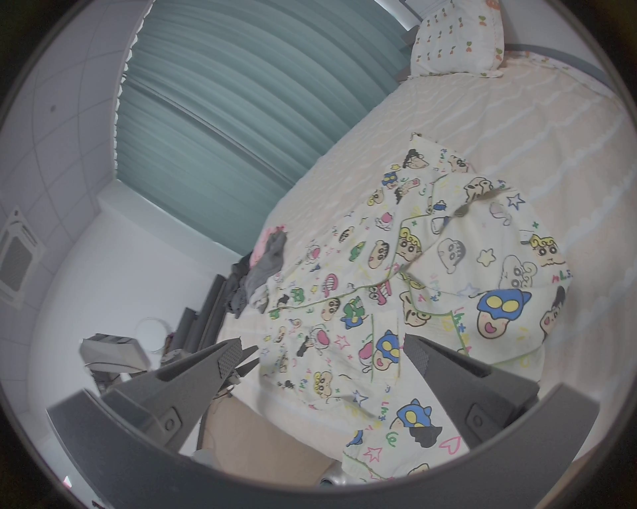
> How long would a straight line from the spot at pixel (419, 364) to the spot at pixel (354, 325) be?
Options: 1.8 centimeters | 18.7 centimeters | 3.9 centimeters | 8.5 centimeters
18.7 centimeters
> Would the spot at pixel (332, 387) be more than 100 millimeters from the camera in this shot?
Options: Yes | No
Yes
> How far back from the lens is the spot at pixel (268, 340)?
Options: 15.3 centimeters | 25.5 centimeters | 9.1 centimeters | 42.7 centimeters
42.7 centimeters
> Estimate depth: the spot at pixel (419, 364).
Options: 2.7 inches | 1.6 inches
2.7 inches
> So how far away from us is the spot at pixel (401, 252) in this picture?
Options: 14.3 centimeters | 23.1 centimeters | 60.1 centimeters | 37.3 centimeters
23.1 centimeters
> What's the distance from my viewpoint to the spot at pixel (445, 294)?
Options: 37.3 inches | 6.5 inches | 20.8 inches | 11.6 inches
6.5 inches
